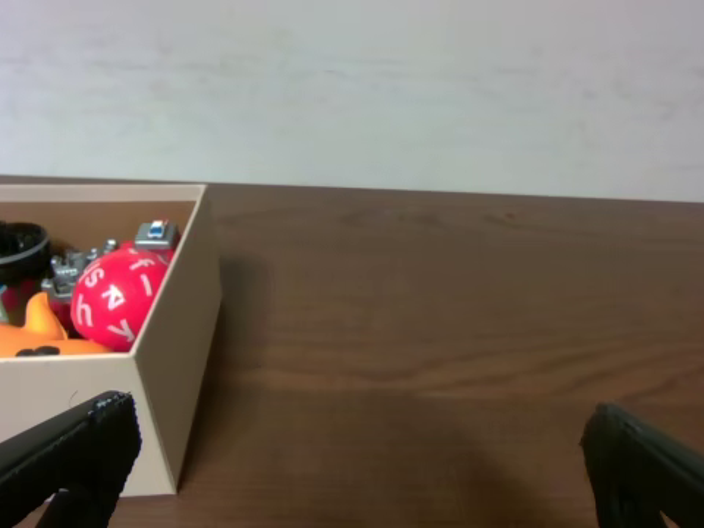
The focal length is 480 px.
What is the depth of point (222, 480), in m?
0.26
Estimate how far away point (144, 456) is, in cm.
22.8
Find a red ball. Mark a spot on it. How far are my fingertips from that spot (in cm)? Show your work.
Where the fingertips would meet: at (355, 436), depth ≈ 9.5 cm
Red ball: at (118, 285), depth ≈ 27.3 cm
Forward = object depth - fingertip depth = 27.3 - 9.5 = 17.8 cm
Right of the fingertips ≈ -13.7 cm
Down from the fingertips ≈ -2.1 cm
Distance = √(forward² + right² + down²) = √(17.8² + (-13.7)² + (-2.1)²) = 22.6 cm
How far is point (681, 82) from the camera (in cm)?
53.9
